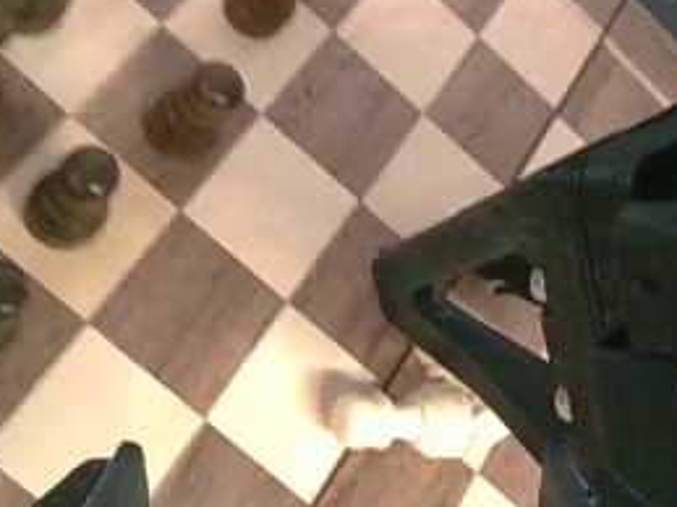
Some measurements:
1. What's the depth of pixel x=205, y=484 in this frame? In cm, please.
I'd say 20.3 cm.
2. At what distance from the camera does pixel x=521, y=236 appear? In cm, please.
Looks like 16.5 cm.
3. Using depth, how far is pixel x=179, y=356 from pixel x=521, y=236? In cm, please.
7.7 cm
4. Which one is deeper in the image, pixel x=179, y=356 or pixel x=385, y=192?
pixel x=385, y=192
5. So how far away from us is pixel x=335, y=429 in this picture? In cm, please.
Roughly 21.8 cm.
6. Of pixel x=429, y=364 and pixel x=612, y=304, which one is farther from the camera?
The more distant is pixel x=429, y=364.
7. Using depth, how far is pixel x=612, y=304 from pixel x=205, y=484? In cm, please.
It comes to 9.3 cm.
